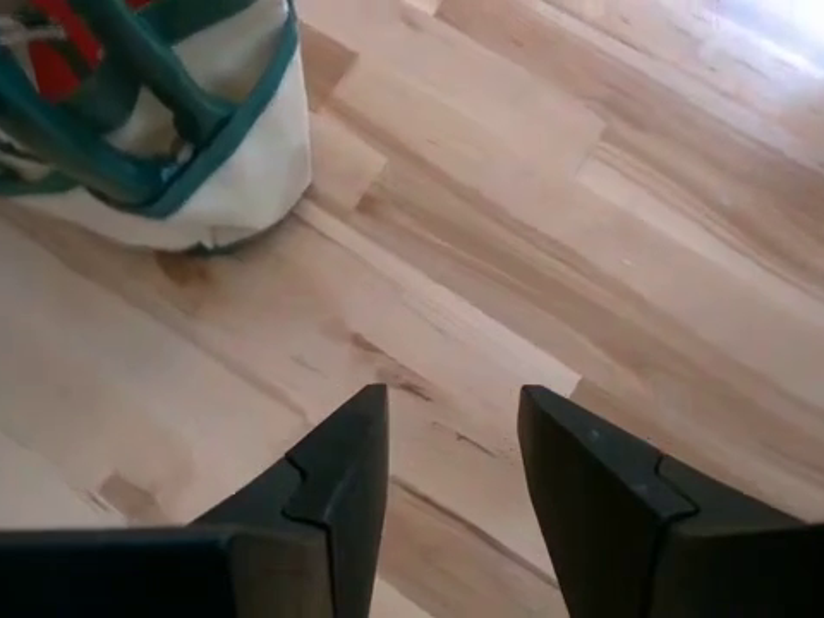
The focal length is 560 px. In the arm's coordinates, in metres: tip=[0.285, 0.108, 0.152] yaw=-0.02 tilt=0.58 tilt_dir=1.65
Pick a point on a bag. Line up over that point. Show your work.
Bag: pixel (177, 155)
Spot straight below the gripper: (456, 421)
Error right in the picture ≈ -0.095 m
Error up in the picture ≈ 0.086 m
Picture right, in the arm's axes = (cos(yaw), sin(yaw)) = (cos(-0.02), sin(-0.02)) = (1.000, -0.020)
Picture up, in the arm's axes = (-sin(yaw), cos(yaw)) = (0.020, 1.000)
Move = error right × picture right + error up × picture up = -0.095 × (1.000, -0.020) + 0.086 × (0.020, 1.000) = (-0.093, 0.088) m
Goal = tip + move = (0.285, 0.108) + (-0.093, 0.088) = (0.192, 0.196) m
Distance to move = √((-0.093)² + 0.088²) = 0.128 m
Lined up before moving (within 0.02 m)? 0.128 ≥ 0.02, so no
